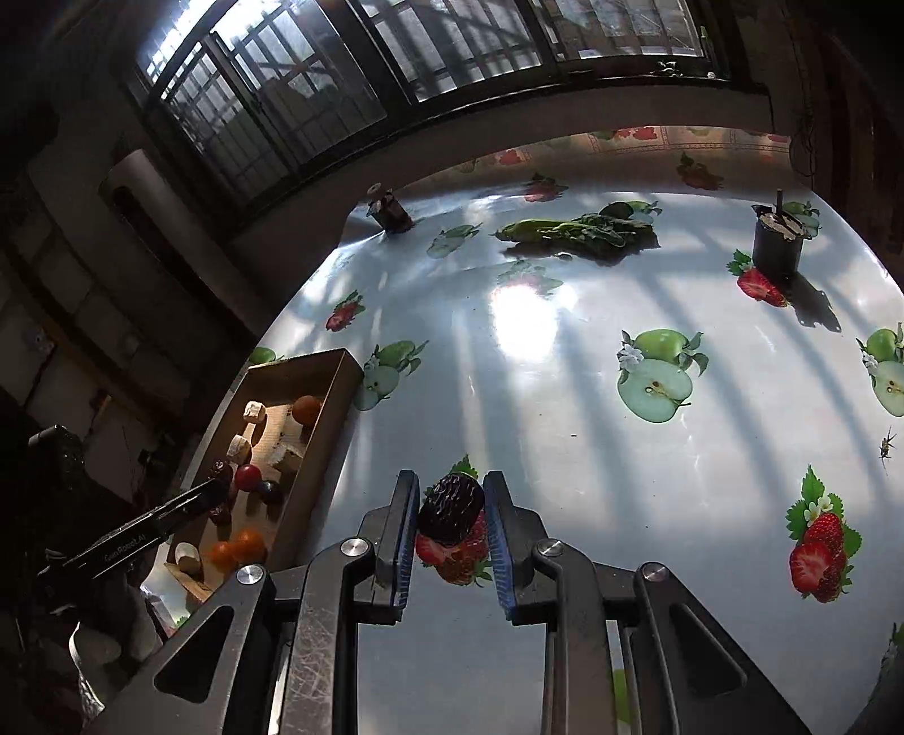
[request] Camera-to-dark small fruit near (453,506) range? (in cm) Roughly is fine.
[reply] 11 cm
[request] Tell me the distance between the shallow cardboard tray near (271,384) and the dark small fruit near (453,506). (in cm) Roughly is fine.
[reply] 41 cm
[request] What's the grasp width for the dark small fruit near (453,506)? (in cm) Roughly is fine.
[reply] 2 cm
